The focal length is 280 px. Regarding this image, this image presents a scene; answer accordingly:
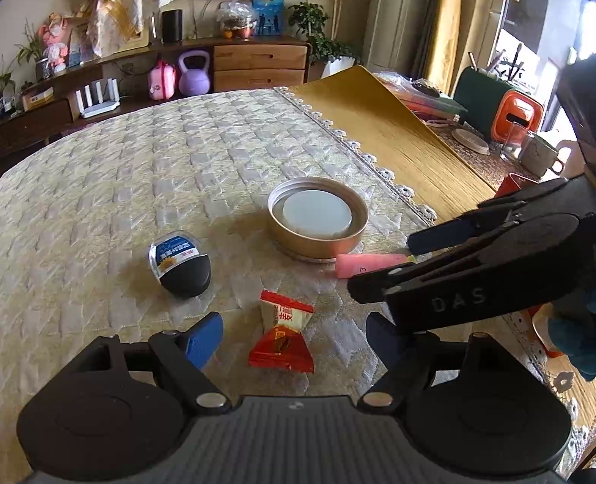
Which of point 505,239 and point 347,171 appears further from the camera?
point 347,171

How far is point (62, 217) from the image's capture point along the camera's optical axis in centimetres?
21.2

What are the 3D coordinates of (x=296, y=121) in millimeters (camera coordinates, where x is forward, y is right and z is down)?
(392, -2, -177)

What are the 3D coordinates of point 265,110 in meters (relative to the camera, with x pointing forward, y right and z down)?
(0.411, -0.051, -0.207)

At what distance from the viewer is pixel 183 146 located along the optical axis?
0.313 meters

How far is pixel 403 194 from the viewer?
0.939 ft

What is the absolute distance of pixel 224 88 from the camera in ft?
4.467

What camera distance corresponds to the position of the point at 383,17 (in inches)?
48.61

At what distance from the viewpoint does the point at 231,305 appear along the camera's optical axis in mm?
177

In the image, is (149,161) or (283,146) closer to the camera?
(149,161)

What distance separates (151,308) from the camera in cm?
16.6

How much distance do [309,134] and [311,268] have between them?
22.7cm

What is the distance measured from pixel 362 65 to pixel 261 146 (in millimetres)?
1633

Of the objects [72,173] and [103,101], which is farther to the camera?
[103,101]

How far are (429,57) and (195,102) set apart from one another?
4.723 feet

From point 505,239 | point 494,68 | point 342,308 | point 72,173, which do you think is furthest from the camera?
point 494,68

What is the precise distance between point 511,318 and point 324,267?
0.171 meters

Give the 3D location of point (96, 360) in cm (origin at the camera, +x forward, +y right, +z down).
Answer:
(7.0, -6.6, 3.8)

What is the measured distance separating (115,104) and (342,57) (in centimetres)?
135.0

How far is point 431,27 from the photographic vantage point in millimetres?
1119

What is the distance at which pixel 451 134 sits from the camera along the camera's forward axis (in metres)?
0.477

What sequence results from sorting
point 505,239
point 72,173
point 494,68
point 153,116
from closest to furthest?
point 505,239 < point 72,173 < point 153,116 < point 494,68

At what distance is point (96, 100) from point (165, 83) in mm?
514
